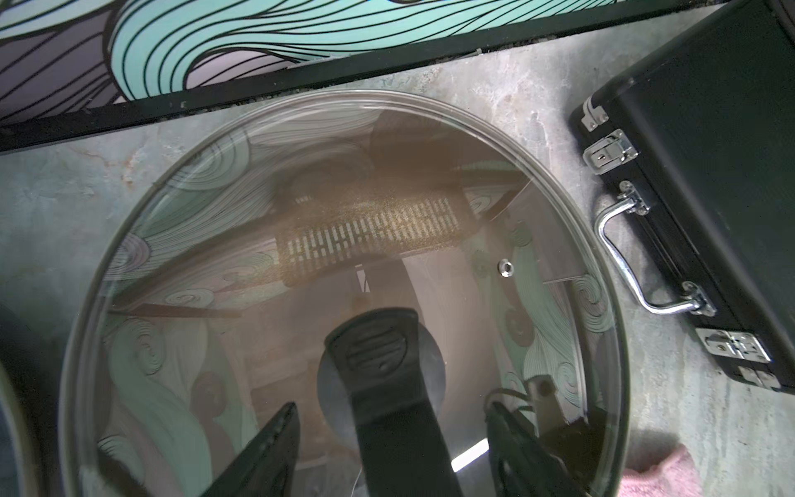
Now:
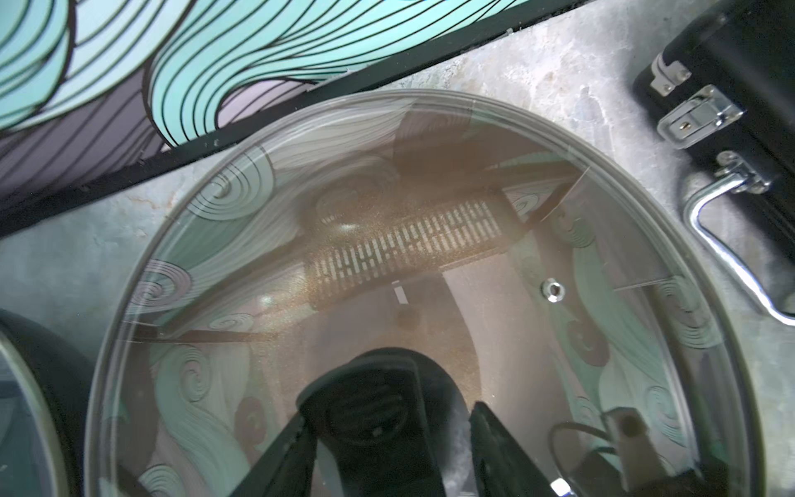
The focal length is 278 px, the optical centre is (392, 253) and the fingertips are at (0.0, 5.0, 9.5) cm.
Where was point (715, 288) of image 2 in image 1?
[613, 285]
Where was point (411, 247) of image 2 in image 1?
[382, 233]
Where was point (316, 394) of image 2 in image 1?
[342, 332]
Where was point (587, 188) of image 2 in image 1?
[531, 195]
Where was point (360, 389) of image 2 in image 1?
[375, 331]
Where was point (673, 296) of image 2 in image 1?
[584, 291]
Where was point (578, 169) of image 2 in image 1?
[526, 179]
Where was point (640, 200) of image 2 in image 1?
[571, 210]
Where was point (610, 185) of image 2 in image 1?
[550, 195]
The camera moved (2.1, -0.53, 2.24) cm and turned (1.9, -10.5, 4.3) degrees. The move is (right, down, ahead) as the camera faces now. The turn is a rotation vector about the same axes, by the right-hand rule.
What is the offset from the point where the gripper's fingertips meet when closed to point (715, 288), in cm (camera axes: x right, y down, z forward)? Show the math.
Same point in image 1: (613, 285)
Lens distortion: small
Without the rotation = (613, 285) rotated by (-1.9, 10.5, -4.3) degrees = (715, 279)
Parallax in y = 279 - 288 = -9 px, too small to triangulate
Depth ≈ 13.0 cm
Right of the camera = (x - centre x) · depth / focal length = (715 - 392) · 13.0 / 278 = 15.1 cm
Down from the camera = (y - centre y) · depth / focal length = (288 - 253) · 13.0 / 278 = 1.6 cm
From the fingertips = (right, down, depth) - fingertips = (15.1, 1.6, 13.0) - (0.0, 5.0, 9.5) = (15.1, -3.4, 3.5) cm
Would closing now pinch that exact spot? no
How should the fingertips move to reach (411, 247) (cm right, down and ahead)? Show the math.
Same point in image 1: (382, 233)
Lens distortion: small
Without the rotation = (382, 233) rotated by (-1.9, 10.5, -4.3) degrees = (432, 241)
Parallax in x = 432 - 411 = 21 px
Pixels from centre = 432 - 392 = 40 px
Depth = (focal length · move right - pixels from centre · move ahead) / parallax = (278 · 2.1 - 40 · 2.24) / 21 = (583.8 - 89.6) / 21 = 494.2 / 21 = 23.5 cm
Right of the camera = (x - centre x) · depth / focal length = (411 - 392) · 23.5 / 278 = 1.6 cm
Down from the camera = (y - centre y) · depth / focal length = (247 - 253) · 23.5 / 278 = -0.5 cm
From the fingertips = (right, down, depth) - fingertips = (1.6, -0.5, 23.5) - (0.0, 5.0, 9.5) = (1.6, -5.5, 14.0) cm
Would closing now pinch that exact spot? no
